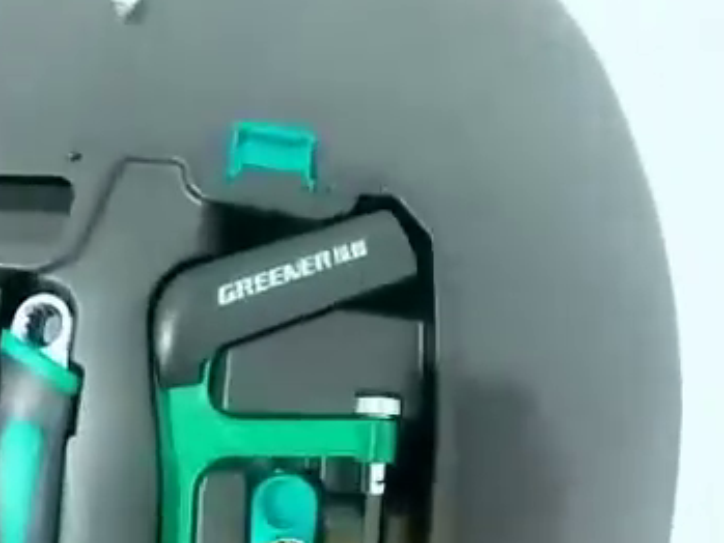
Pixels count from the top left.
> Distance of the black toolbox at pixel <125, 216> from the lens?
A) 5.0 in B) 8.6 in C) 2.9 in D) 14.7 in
A
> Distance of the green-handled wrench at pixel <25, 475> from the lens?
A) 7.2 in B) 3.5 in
B
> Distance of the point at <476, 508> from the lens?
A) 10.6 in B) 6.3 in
B
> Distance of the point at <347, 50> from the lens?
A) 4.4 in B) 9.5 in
B
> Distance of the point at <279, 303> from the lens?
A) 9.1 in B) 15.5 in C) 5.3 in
C
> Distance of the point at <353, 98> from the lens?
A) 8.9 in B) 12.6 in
A
